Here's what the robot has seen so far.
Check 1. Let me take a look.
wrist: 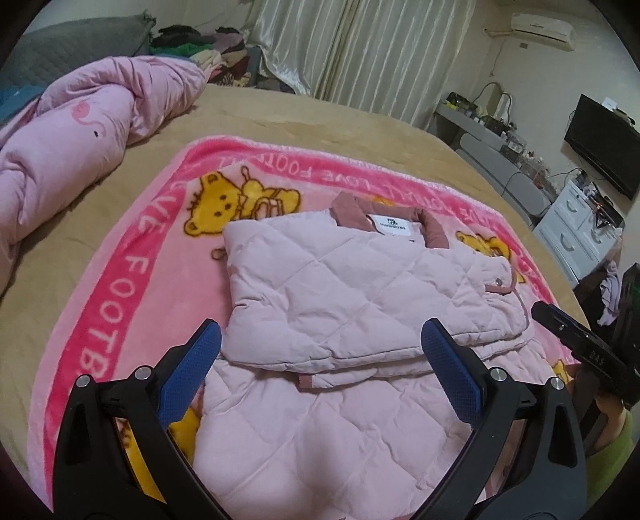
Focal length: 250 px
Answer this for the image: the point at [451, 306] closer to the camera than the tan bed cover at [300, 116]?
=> yes
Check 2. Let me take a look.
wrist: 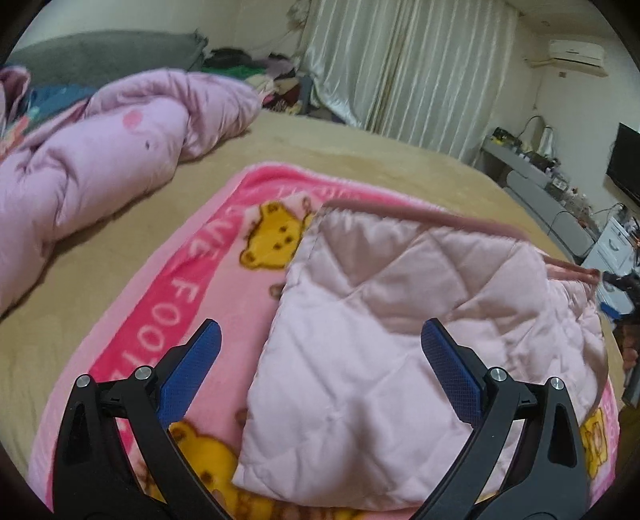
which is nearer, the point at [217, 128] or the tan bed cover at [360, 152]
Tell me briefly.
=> The point at [217, 128] is the nearer one.
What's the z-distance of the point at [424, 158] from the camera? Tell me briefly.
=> 45.7 inches, roughly.
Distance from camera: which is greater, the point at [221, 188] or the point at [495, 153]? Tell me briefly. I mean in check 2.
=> The point at [495, 153] is deeper.
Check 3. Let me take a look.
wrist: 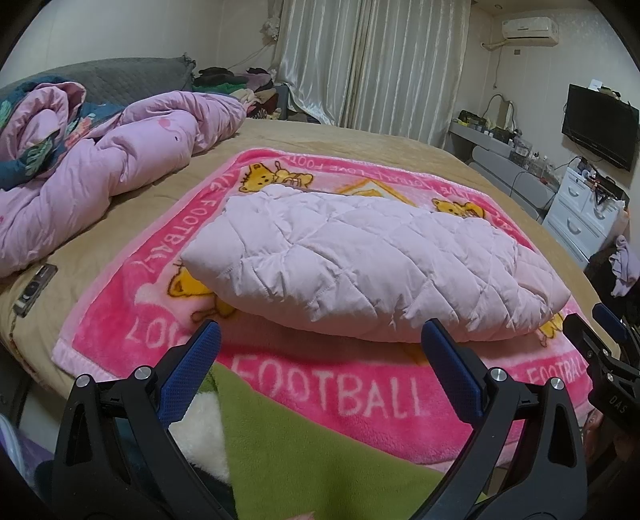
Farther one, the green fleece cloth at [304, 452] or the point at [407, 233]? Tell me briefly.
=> The point at [407, 233] is further.
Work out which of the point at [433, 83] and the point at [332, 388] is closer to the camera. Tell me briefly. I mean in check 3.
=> The point at [332, 388] is closer to the camera.
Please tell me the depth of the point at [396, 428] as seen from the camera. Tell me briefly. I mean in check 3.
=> The depth is 8.2 inches.
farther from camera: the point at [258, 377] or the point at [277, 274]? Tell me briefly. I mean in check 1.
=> The point at [277, 274], it's more distant.
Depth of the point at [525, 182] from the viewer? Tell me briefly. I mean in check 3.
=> Depth: 55.1 inches.
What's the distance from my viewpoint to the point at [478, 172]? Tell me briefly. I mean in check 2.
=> About 53.4 inches from the camera.
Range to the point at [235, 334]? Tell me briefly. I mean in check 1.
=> Its depth is about 8.5 inches.
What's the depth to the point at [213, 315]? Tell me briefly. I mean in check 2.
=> It's 11.2 inches away.
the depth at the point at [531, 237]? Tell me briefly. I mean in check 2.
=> I'd estimate 28.2 inches.
